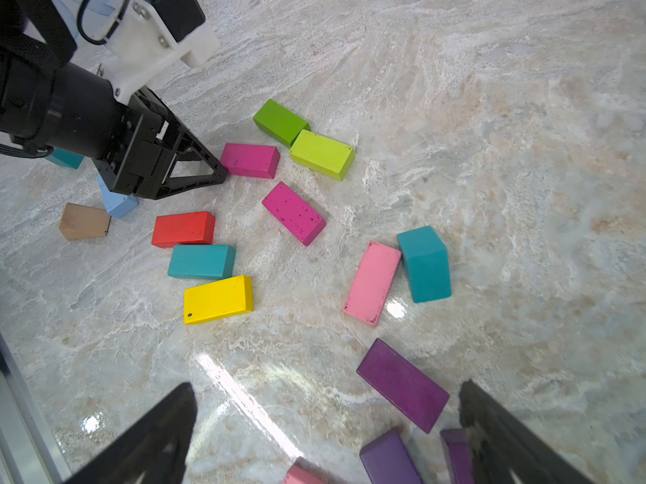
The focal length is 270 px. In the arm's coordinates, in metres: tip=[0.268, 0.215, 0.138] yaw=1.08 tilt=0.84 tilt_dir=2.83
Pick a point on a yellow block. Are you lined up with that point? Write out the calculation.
Yellow block: pixel (220, 299)
Where the gripper would land if lowered vertically: (361, 374)
Gap right in the picture ≈ -0.124 m
Gap up in the picture ≈ 0.053 m
Picture right, in the arm's axes = (cos(yaw), sin(yaw)) = (cos(1.08), sin(1.08)) = (0.471, 0.882)
Picture up, in the arm's axes = (-sin(yaw), cos(yaw)) = (-0.882, 0.471)
Move = gap right × picture right + gap up × picture up = -0.124 × (0.471, 0.882) + 0.053 × (-0.882, 0.471) = (-0.105, -0.084) m
Goal = tip + move = (0.268, 0.215) + (-0.105, -0.084) = (0.163, 0.131) m
Length of the move = √((-0.105)² + (-0.084)²) = 0.134 m
Lined up (within 0.02 m)? 0.134 ≥ 0.02, so no
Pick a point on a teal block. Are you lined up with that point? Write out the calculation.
Teal block: pixel (425, 253)
Where the gripper would land if lowered vertically: (361, 374)
Gap right in the picture ≈ 0.051 m
Gap up in the picture ≈ 0.081 m
Picture right, in the arm's axes = (cos(yaw), sin(yaw)) = (cos(1.08), sin(1.08)) = (0.471, 0.882)
Picture up, in the arm's axes = (-sin(yaw), cos(yaw)) = (-0.882, 0.471)
Move = gap right × picture right + gap up × picture up = 0.051 × (0.471, 0.882) + 0.081 × (-0.882, 0.471) = (-0.047, 0.083) m
Goal = tip + move = (0.268, 0.215) + (-0.047, 0.083) = (0.221, 0.298) m
Length of the move = √((-0.047)² + 0.083²) = 0.095 m
Lined up (within 0.02 m)? 0.095 ≥ 0.02, so no
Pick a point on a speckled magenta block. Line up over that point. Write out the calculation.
Speckled magenta block: pixel (301, 219)
Where the gripper would land if lowered vertically: (361, 374)
Gap right in the picture ≈ -0.053 m
Gap up in the picture ≈ 0.120 m
Picture right, in the arm's axes = (cos(yaw), sin(yaw)) = (cos(1.08), sin(1.08)) = (0.471, 0.882)
Picture up, in the arm's axes = (-sin(yaw), cos(yaw)) = (-0.882, 0.471)
Move = gap right × picture right + gap up × picture up = -0.053 × (0.471, 0.882) + 0.120 × (-0.882, 0.471) = (-0.131, 0.010) m
Goal = tip + move = (0.268, 0.215) + (-0.131, 0.010) = (0.137, 0.225) m
Length of the move = √((-0.131)² + 0.010²) = 0.131 m
Lined up to begin with (within 0.02 m)? 0.131 ≥ 0.02, so no
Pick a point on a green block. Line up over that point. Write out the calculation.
Green block: pixel (277, 119)
Where the gripper would land if lowered vertically: (361, 374)
Gap right in the picture ≈ -0.084 m
Gap up in the picture ≈ 0.229 m
Picture right, in the arm's axes = (cos(yaw), sin(yaw)) = (cos(1.08), sin(1.08)) = (0.471, 0.882)
Picture up, in the arm's axes = (-sin(yaw), cos(yaw)) = (-0.882, 0.471)
Move = gap right × picture right + gap up × picture up = -0.084 × (0.471, 0.882) + 0.229 × (-0.882, 0.471) = (-0.242, 0.034) m
Goal = tip + move = (0.268, 0.215) + (-0.242, 0.034) = (0.026, 0.249) m
Length of the move = √((-0.242)² + 0.034²) = 0.244 m
Lined up to begin with (within 0.02 m)? 0.244 ≥ 0.02, so no
